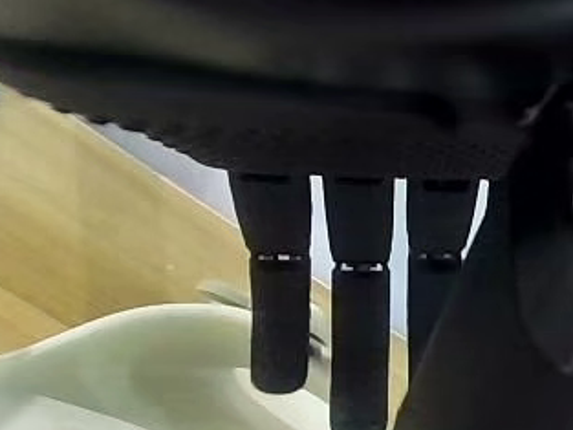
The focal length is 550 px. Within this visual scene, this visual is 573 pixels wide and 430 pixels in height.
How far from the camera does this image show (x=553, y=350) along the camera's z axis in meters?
0.06

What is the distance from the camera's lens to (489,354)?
0.07 metres

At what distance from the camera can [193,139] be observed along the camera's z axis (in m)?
0.07

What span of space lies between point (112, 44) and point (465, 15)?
33 mm

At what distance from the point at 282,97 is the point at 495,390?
43 millimetres

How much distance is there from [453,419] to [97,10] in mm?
61

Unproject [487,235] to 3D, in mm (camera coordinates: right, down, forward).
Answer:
(25, 2, 67)

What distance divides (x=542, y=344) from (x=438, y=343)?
0.02 m

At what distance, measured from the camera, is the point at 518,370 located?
0.201ft

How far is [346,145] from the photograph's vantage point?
0.07 metres

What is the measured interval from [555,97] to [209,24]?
3.5 cm

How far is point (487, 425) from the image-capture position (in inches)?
2.60

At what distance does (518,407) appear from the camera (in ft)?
0.20

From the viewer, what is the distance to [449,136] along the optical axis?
0.213ft

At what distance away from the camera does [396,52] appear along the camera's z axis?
0.176 feet

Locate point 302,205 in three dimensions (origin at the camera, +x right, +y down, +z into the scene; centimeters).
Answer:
(0.4, -0.2, 13.2)

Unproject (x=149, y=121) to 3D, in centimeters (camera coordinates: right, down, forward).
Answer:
(-1.5, -1.0, 7.0)
